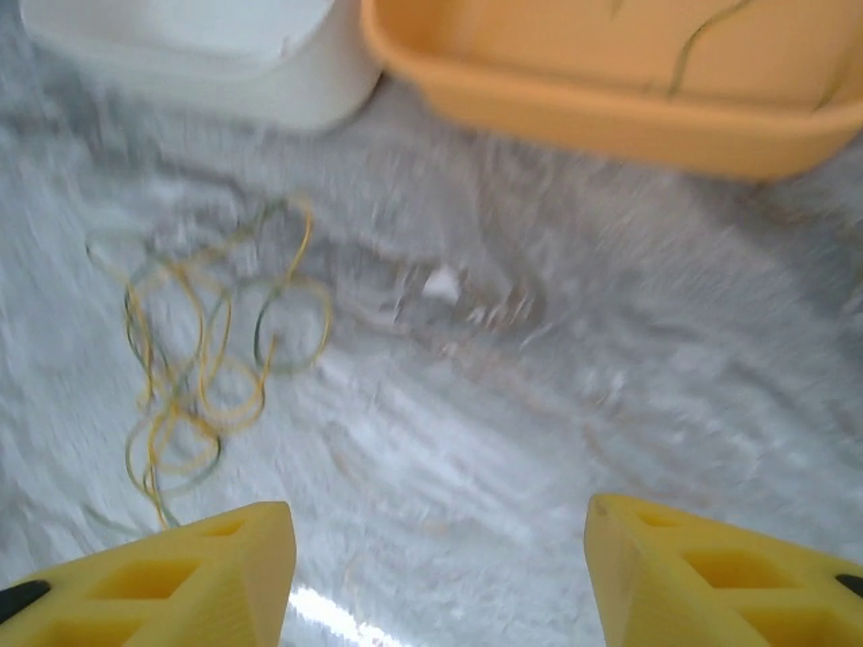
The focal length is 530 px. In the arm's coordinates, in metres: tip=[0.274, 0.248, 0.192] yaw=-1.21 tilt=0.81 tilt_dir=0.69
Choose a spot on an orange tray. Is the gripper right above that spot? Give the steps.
Orange tray: at (732, 88)
Going straight down, the gripper lands at: (555, 504)
Gap right in the image ~ 0.108 m
Gap up in the image ~ 0.199 m
Image right, in the arm's axes = (cos(yaw), sin(yaw)) = (cos(-1.21), sin(-1.21)) = (0.353, -0.936)
Image up, in the arm's axes = (-sin(yaw), cos(yaw)) = (0.936, 0.353)
Move = gap right * image right + gap up * image up = 0.108 * (0.353, -0.936) + 0.199 * (0.936, 0.353) = (0.224, -0.031) m
New position = tip + move = (0.274, 0.248) + (0.224, -0.031) = (0.498, 0.217) m
Length of the move = sqrt(0.224**2 + (-0.031)**2) = 0.226 m
Lined up (within 0.02 m)? 0.226 >= 0.02, so no
